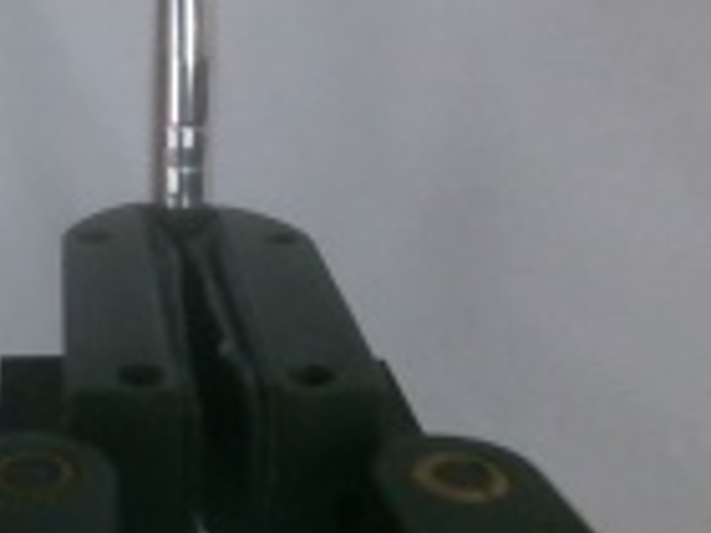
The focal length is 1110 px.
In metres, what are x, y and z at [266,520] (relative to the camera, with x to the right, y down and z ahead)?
(-0.006, 0.018, 0.078)

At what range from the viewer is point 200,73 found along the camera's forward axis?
0.149 meters

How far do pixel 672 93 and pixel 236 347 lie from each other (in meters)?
0.100

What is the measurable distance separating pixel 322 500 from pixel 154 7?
9.1 cm

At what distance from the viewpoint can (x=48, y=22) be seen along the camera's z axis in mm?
145

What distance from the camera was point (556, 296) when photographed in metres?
0.160

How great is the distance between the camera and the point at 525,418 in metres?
0.159

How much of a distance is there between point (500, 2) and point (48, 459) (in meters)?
0.110

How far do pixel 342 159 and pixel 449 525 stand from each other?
0.296ft

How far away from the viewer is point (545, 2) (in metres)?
0.161

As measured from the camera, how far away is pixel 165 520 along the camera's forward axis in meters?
0.077

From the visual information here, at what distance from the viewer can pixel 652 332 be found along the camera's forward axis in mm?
163

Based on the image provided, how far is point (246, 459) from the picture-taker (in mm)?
80

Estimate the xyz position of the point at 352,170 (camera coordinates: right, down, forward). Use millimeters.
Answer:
(-1, -13, 155)
